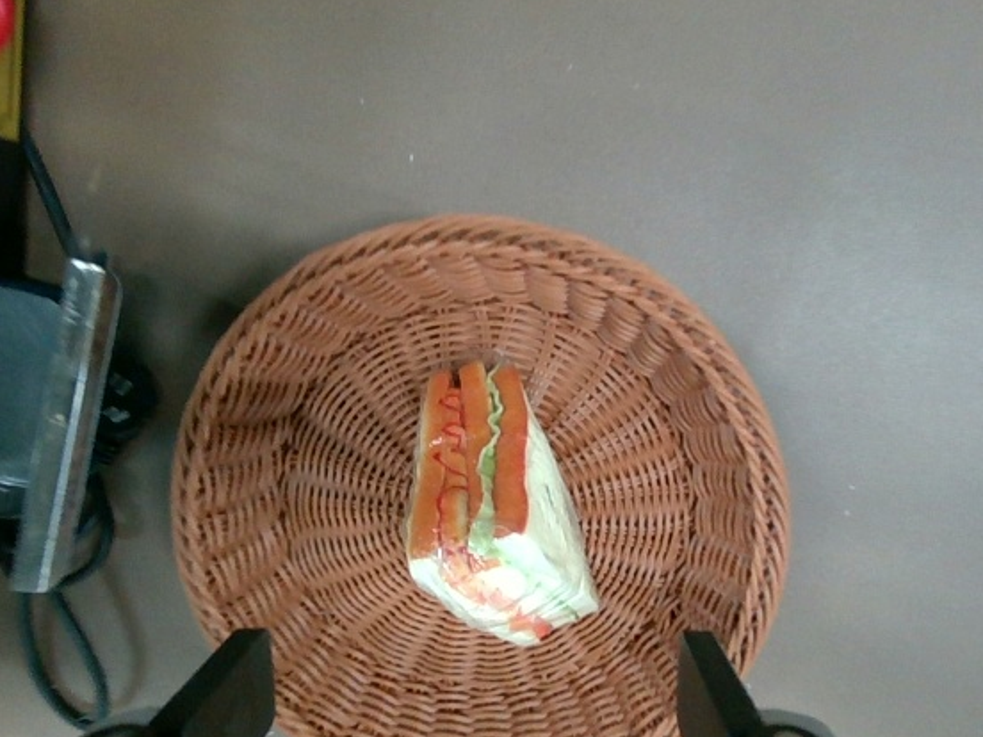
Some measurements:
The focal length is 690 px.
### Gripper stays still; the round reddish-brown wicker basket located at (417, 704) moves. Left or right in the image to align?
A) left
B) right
B

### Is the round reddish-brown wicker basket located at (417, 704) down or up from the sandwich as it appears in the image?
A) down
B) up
A

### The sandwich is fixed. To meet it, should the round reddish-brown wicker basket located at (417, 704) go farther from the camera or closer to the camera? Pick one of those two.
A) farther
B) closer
B

